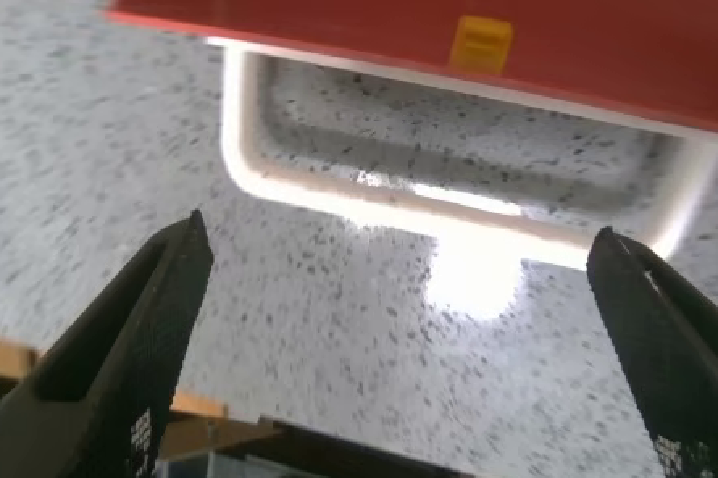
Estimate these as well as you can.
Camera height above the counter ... 19.8 centimetres
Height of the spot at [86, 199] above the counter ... 0.0 centimetres
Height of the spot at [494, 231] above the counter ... 3.3 centimetres
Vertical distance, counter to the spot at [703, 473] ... 12.7 centimetres
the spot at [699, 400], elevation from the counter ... 12.2 centimetres
